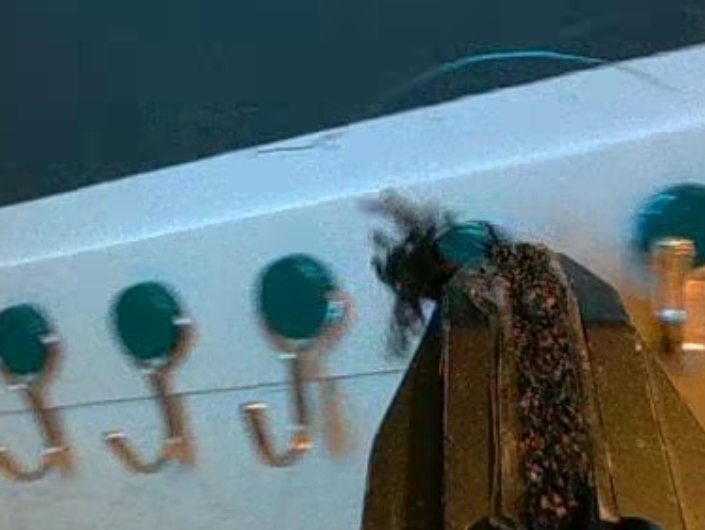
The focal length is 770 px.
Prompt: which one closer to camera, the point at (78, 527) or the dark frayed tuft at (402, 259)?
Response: the dark frayed tuft at (402, 259)

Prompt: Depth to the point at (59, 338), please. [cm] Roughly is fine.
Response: 20 cm

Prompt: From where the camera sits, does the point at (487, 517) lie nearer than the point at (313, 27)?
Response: yes

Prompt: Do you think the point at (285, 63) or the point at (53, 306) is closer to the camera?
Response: the point at (285, 63)

